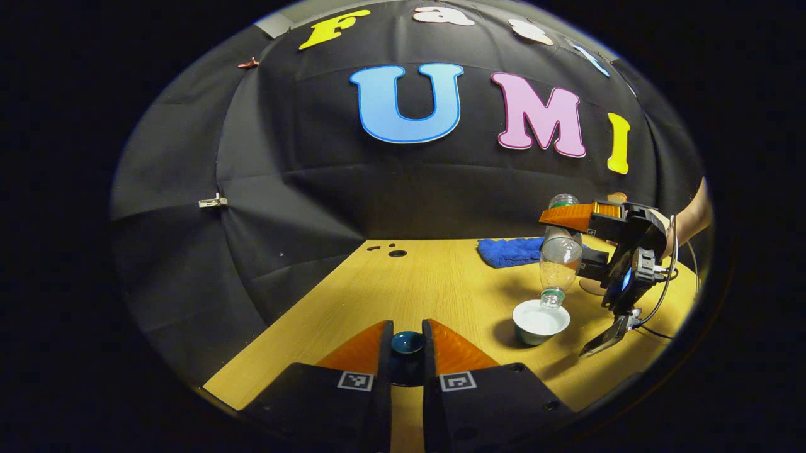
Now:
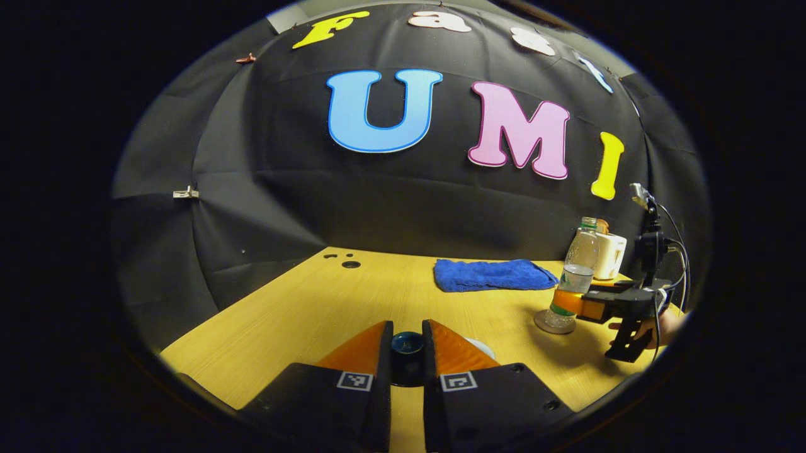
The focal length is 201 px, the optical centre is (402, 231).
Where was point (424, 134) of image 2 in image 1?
[456, 123]
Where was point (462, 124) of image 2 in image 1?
[488, 112]
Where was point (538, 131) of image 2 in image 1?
[555, 115]
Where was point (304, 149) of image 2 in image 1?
[336, 145]
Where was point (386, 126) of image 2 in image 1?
[419, 117]
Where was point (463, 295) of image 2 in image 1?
[512, 269]
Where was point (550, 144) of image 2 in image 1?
[567, 126]
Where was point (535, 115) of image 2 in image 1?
[550, 101]
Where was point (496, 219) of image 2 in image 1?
[529, 199]
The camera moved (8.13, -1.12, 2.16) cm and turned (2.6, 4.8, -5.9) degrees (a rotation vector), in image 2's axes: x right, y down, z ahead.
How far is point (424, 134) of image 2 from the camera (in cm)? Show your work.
Match in image 1: (456, 123)
Lens distortion: too large to triangulate
Estimated depth ≈ 47.8 cm
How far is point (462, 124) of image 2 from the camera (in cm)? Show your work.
Match in image 1: (488, 112)
Lens distortion: too large to triangulate
Estimated depth ≈ 46.0 cm
